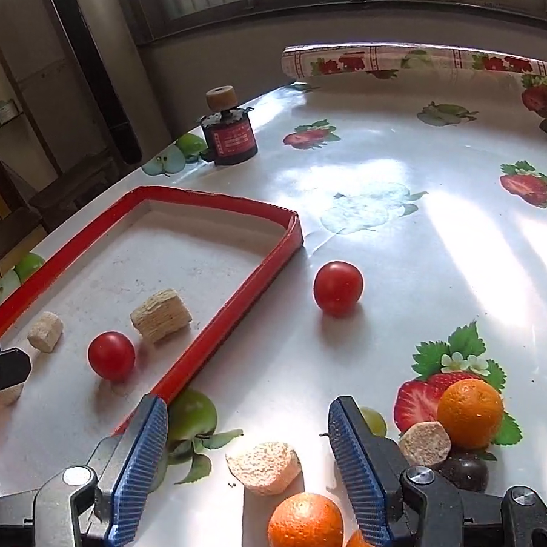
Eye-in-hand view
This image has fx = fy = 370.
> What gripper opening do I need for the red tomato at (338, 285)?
3.0 cm
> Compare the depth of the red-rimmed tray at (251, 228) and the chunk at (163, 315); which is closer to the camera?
the chunk
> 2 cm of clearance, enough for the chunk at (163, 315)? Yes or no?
no
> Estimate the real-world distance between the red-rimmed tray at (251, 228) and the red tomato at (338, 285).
11.8 cm
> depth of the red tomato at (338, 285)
22.3 cm
